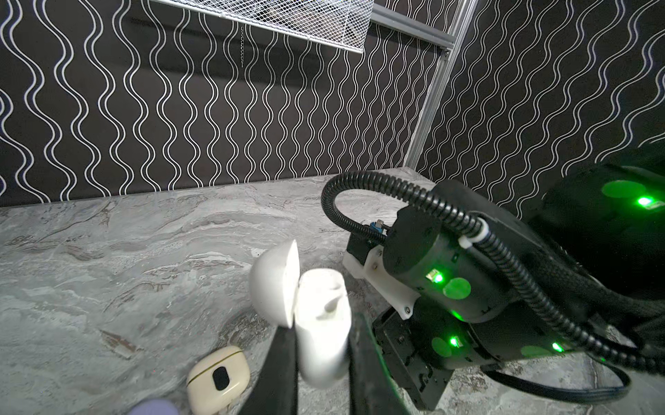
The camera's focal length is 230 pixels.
Question: Can you tell if the point at column 320, row 187 is closer to the camera than the point at column 167, row 226? Return a boolean.
Answer: false

Question: How far is the point at column 452, row 113 from where the picture was taken? Report lengths in centimetres.
Answer: 78.2

Question: Does the camera see the point at column 59, row 353 from a shorter distance than the point at column 546, row 329? Return a boolean.
Answer: false

Question: How far is it from the point at column 452, row 113 over to the point at column 320, row 187? Report lengths in centimetres.
Answer: 52.7

Question: the depth at the point at column 508, row 324? Report lengths in centimetres.
Answer: 14.8

Question: In this picture, how far from the camera is the point at column 107, row 56? Report lengths in centimetres.
Answer: 38.3

Question: need distance the point at column 59, row 353 to the point at column 167, row 226
Report lengths in centimetres.
Answer: 19.5

